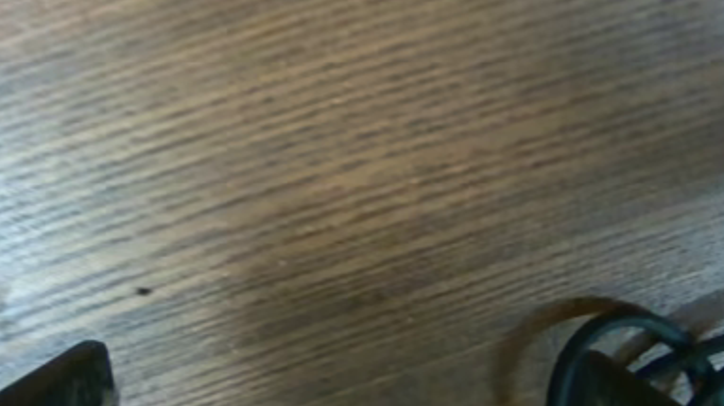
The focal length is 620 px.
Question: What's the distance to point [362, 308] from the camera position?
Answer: approximately 13.8 centimetres

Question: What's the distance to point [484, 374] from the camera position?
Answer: approximately 14.2 centimetres

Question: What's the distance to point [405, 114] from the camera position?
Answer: approximately 13.6 centimetres

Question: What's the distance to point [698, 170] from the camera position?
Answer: approximately 14.4 centimetres

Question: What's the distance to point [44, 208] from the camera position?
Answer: approximately 12.9 centimetres

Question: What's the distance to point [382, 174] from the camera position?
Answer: approximately 13.6 centimetres

